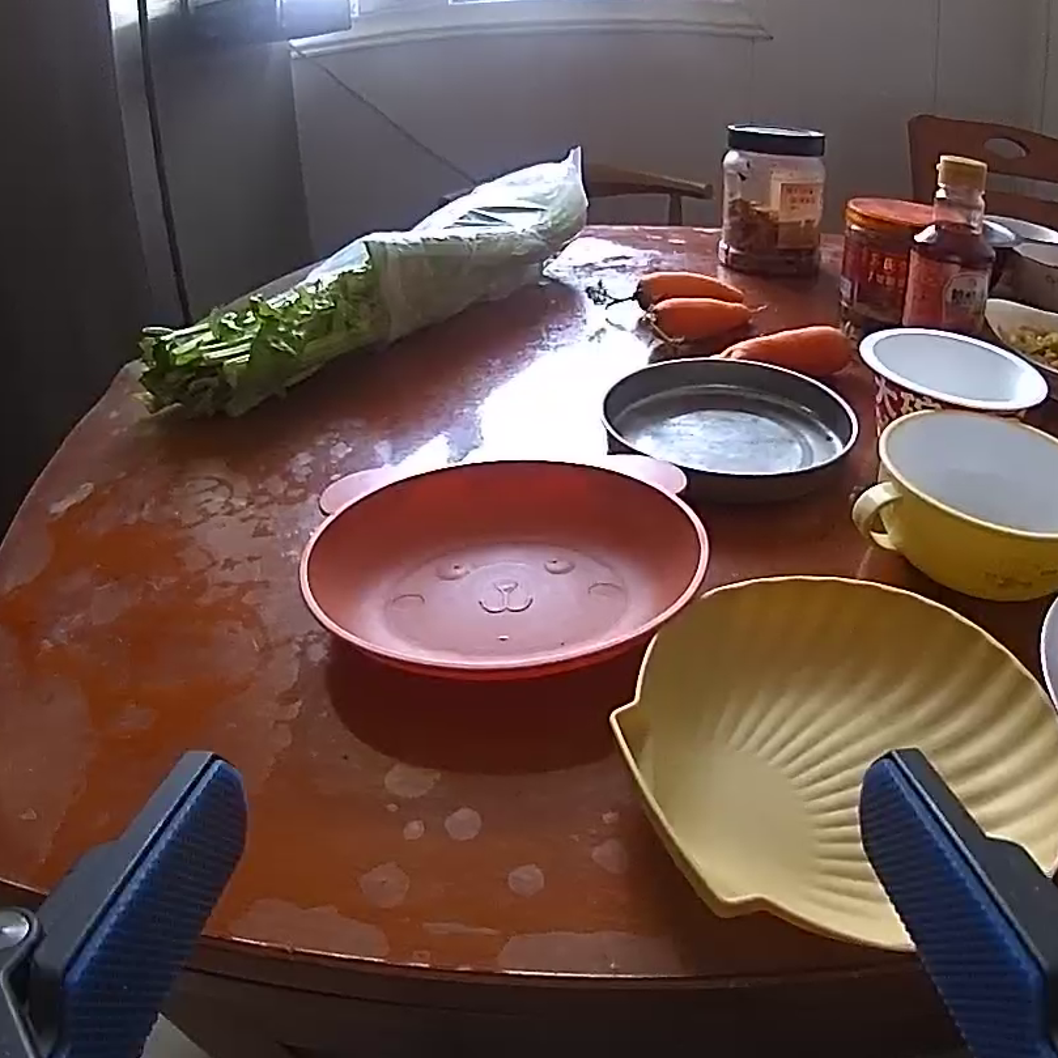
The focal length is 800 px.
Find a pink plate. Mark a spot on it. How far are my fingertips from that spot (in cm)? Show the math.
Where the fingertips would meet: pixel (558, 739), depth ≈ 13.1 cm
Pink plate: pixel (476, 570), depth ≈ 33.4 cm
Forward = object depth − fingertip depth = 33.4 − 13.1 = 20.3 cm
Right of the fingertips ≈ -3.5 cm
Down from the fingertips ≈ -1.8 cm
Straight-line distance = √(forward² + right² + down²) = √(20.3² + (-3.5)² + (-1.8)²) = 20.7 cm
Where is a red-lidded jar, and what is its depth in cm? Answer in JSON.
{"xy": [883, 229], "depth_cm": 54.4}
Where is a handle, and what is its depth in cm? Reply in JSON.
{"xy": [883, 494], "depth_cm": 31.4}
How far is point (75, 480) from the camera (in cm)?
41.7
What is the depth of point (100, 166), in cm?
81.3
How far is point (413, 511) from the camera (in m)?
0.348
